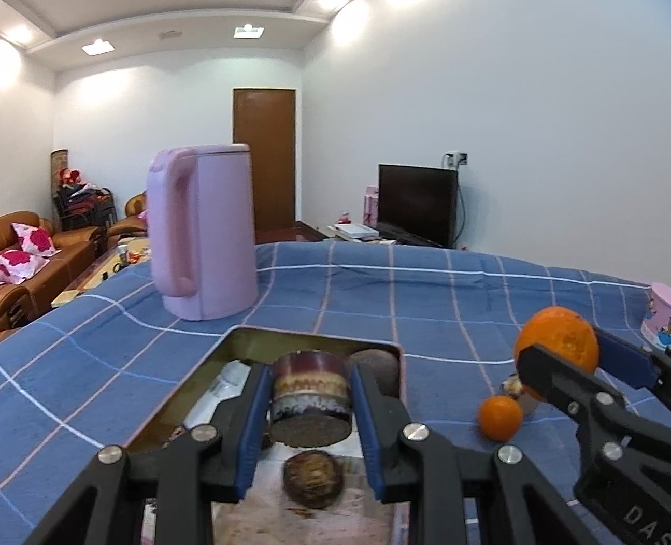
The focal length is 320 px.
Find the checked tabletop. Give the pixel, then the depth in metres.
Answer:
(423, 301), 0.421 metres

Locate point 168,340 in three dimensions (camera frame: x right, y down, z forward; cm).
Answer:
(-18.7, 7.5, 31.6)

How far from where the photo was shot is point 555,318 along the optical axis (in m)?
0.120

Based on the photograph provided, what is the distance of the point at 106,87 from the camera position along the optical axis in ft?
9.362

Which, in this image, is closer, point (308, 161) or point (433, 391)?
point (433, 391)

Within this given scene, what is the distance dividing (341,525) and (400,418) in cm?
11.5

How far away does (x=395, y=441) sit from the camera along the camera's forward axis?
7.4 cm

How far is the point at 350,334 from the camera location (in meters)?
0.349

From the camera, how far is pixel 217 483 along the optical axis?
2.32 inches

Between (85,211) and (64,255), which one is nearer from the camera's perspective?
(64,255)

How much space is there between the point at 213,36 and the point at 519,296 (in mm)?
4397

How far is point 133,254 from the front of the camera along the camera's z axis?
1.700m

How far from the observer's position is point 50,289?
152.8cm

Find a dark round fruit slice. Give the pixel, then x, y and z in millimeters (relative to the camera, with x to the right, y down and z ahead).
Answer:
(313,479), at (-10, 115, 149)

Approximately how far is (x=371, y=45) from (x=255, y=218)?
9.174 ft

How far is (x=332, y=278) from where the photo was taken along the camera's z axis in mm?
459

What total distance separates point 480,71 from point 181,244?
1.785m

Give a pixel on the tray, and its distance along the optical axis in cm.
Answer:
[221, 358], 24.7 cm

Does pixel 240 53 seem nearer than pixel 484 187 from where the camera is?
No

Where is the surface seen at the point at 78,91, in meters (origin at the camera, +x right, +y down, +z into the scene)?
(-3.342, -2.538, 2.662)
